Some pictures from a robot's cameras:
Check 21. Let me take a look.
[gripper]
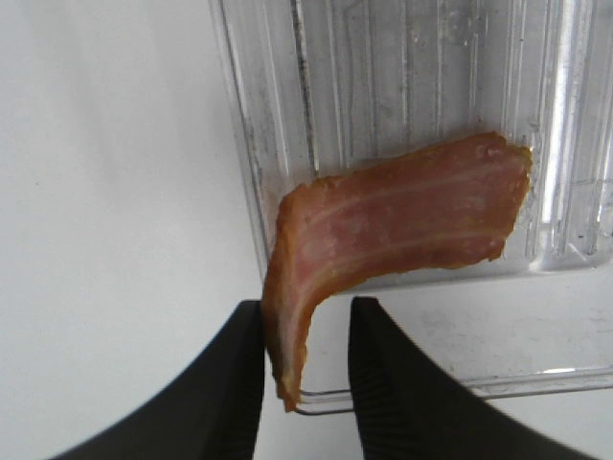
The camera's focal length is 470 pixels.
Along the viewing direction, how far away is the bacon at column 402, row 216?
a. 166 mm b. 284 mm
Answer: a
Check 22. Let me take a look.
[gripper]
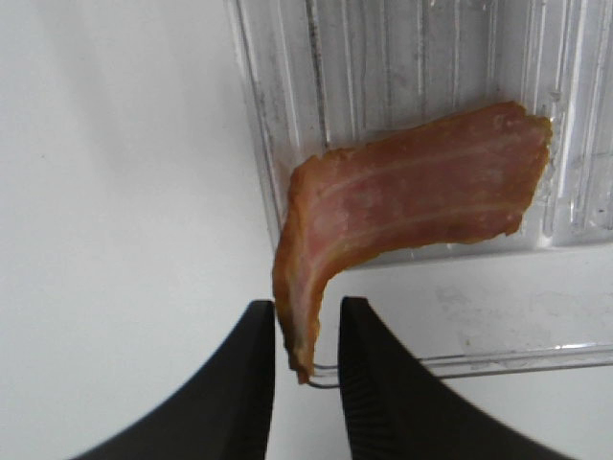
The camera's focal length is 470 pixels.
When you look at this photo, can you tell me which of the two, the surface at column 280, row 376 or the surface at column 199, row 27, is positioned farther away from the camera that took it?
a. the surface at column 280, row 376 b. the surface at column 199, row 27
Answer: a
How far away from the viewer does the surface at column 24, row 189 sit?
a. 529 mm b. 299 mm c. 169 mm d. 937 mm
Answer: c
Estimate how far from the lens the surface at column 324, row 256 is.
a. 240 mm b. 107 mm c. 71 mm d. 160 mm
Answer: d
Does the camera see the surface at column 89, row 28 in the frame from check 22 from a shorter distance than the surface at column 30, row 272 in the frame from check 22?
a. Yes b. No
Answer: a
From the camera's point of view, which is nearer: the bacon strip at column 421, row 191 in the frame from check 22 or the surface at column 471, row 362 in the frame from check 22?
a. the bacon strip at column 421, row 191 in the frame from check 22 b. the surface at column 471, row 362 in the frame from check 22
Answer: b
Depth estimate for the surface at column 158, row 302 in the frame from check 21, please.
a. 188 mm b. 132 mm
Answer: a
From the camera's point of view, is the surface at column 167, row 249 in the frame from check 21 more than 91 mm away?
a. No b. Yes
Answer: b
